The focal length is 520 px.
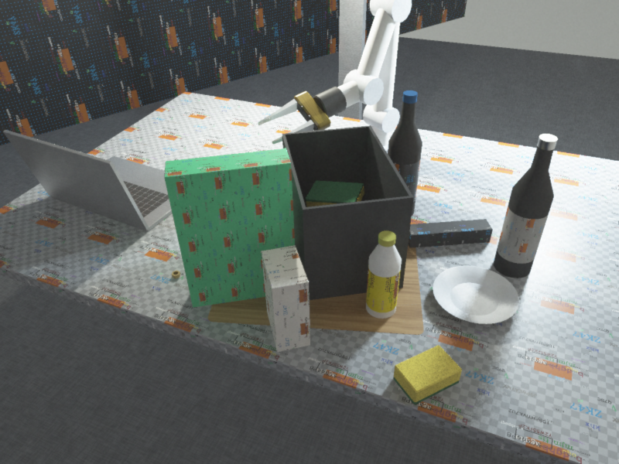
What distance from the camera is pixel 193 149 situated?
1552 mm

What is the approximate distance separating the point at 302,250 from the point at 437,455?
106.7 centimetres

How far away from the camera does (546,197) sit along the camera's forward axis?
957 millimetres

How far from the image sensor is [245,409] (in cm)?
182.1

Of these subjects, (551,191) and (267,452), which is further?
(267,452)

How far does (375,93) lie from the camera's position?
4.164ft

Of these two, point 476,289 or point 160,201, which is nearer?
point 476,289

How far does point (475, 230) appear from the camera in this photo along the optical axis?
1141 mm

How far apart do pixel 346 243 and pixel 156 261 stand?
0.44 meters

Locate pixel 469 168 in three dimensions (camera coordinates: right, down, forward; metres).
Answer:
(0.441, -0.174, 1.427)

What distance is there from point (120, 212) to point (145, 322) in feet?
1.06

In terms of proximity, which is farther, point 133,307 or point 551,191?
point 133,307

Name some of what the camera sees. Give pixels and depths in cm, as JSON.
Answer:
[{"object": "bottle", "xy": [527, 214], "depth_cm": 97.7}, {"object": "box", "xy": [230, 220], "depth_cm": 91.5}]

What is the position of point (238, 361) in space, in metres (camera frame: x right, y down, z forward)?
(-0.273, 0.499, 1.991)

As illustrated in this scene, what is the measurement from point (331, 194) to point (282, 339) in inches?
13.72

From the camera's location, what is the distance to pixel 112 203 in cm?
119.7

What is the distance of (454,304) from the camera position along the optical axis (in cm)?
100.8

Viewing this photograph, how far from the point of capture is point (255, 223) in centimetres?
92.9
